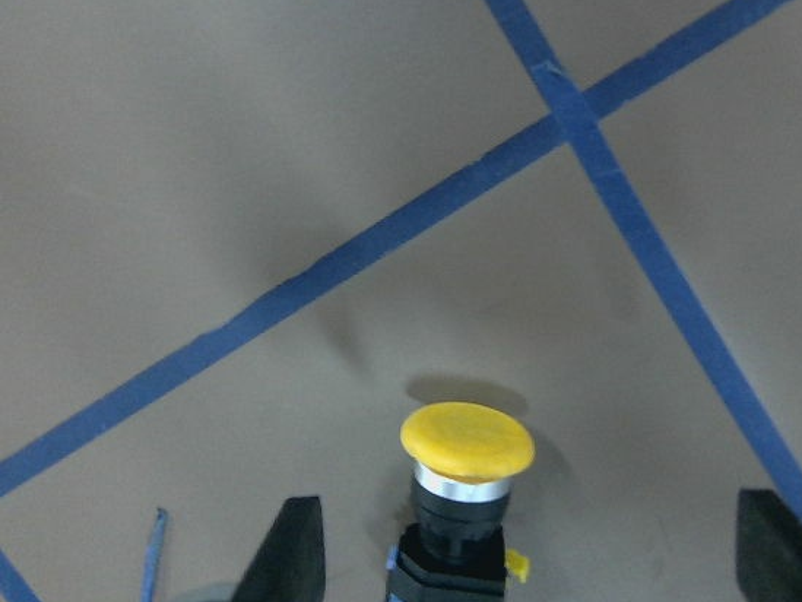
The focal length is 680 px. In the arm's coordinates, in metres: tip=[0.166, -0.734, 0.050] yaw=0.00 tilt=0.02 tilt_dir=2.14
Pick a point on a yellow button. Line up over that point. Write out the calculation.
Yellow button: at (465, 442)
Where the gripper would land: (518, 463)
Offset right in the picture: about -0.015 m
Offset up in the picture: about 0.006 m
Picture right, in the arm's axes = (cos(yaw), sin(yaw)) = (cos(0.00), sin(0.00)) = (1.000, 0.000)
Picture up, in the arm's axes = (-sin(yaw), cos(yaw)) = (0.000, 1.000)
Move = offset right * picture right + offset up * picture up = -0.015 * (1.000, 0.000) + 0.006 * (0.000, 1.000) = (-0.015, 0.006) m
Goal = tip + move = (0.166, -0.734) + (-0.015, 0.006) = (0.151, -0.728) m
Distance to move = sqrt((-0.015)^2 + 0.006^2) = 0.016 m
Lined up before moving (within 0.02 m)? 0.016 < 0.02, so yes
